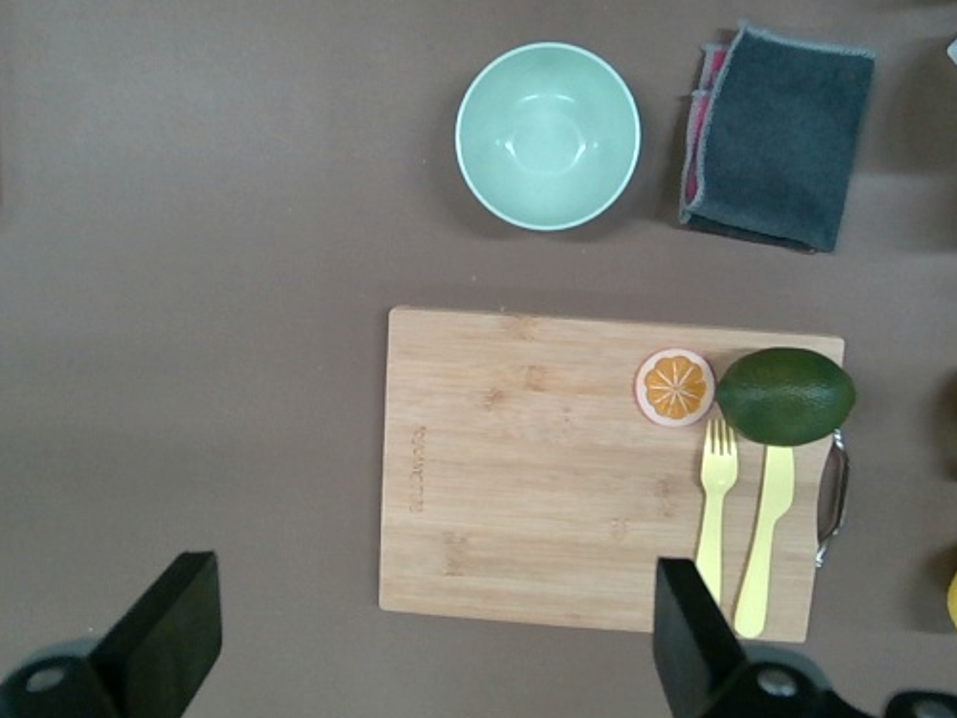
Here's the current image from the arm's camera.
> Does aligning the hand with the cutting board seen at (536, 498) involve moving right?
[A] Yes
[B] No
A
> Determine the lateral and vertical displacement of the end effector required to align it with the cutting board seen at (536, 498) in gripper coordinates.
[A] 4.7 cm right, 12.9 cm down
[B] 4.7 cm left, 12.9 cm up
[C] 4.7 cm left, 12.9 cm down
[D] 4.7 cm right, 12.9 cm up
A
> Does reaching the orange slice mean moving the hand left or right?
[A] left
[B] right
B
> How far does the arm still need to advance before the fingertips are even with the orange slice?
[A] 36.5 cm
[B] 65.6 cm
A
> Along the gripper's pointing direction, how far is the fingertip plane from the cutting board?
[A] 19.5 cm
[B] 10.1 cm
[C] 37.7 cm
C
